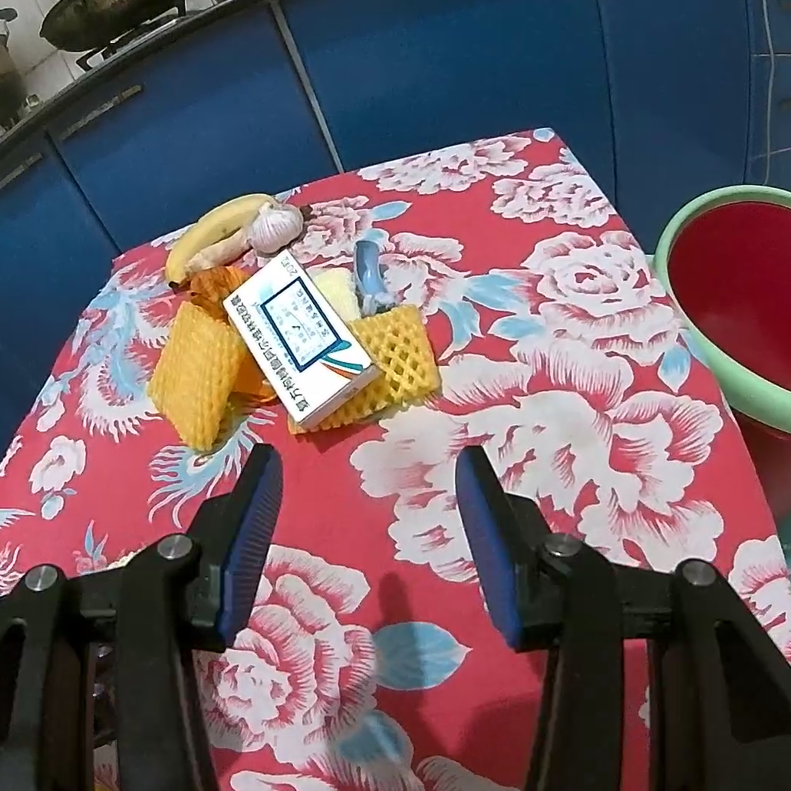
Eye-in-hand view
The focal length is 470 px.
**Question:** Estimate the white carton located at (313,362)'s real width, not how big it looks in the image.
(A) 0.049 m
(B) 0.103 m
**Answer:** A

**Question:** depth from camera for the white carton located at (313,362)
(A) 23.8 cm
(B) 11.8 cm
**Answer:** A

